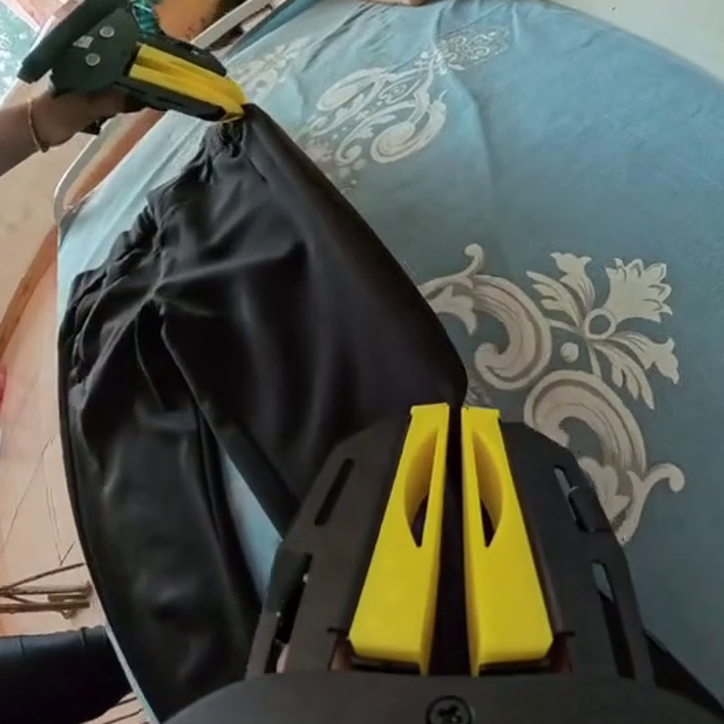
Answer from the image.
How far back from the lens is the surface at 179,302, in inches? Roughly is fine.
15in
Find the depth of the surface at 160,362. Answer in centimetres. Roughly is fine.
39cm
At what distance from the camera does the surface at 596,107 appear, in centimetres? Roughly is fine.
29cm
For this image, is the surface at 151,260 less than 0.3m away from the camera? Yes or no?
no
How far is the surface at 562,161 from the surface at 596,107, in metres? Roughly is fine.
0.09m
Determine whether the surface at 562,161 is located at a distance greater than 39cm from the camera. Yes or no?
no
